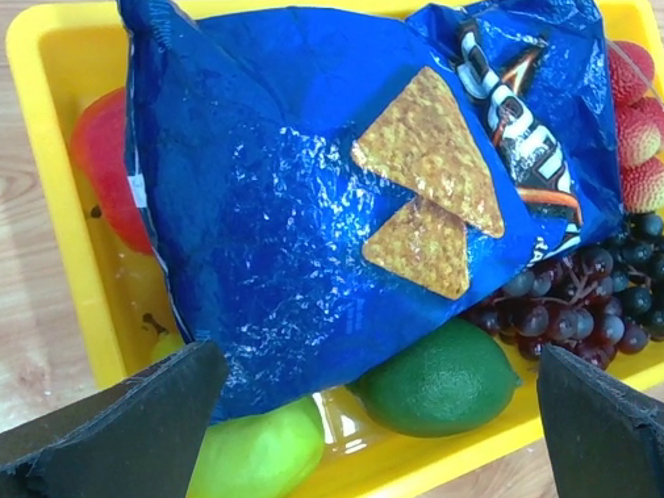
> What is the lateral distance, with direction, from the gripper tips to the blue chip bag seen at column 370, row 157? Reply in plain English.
2 mm left, roughly.
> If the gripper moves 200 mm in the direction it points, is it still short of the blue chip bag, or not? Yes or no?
No.
